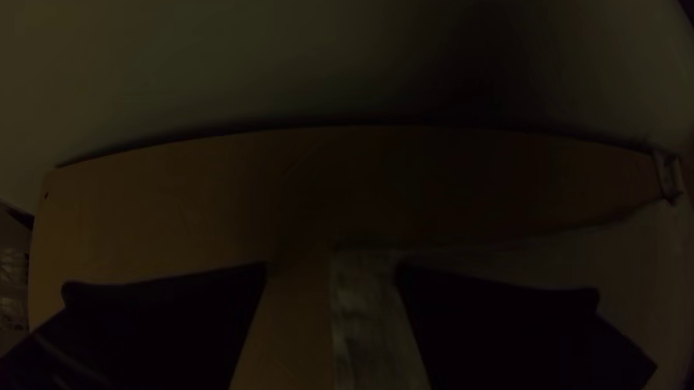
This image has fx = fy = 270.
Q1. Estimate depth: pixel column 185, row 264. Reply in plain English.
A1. Estimated at 115 millimeters.

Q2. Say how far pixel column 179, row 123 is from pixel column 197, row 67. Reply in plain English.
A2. Roughly 46 millimeters.

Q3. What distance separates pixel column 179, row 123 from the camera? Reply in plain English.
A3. Looks like 146 millimeters.

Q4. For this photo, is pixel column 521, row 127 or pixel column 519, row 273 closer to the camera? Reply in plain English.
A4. Pixel column 519, row 273 is nearer the lens.

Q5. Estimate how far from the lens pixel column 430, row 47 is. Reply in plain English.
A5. Looks like 120 millimeters.

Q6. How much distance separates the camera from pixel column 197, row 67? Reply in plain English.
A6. Somewhere near 117 millimeters.

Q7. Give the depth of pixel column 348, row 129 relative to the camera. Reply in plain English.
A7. Somewhere near 139 millimeters.

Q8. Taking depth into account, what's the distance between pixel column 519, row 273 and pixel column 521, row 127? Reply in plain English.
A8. It comes to 107 millimeters.

